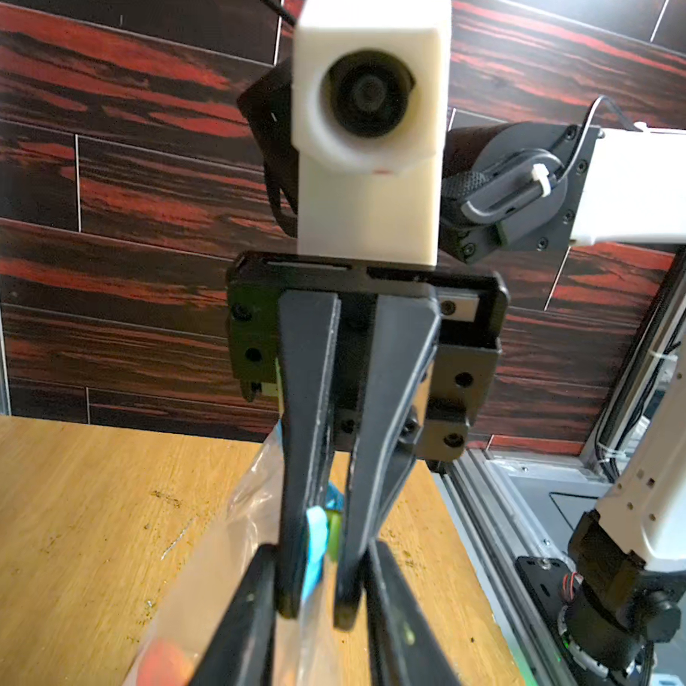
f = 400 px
The blue strip @ (313, 547) appears at a camera distance of ten centimetres.
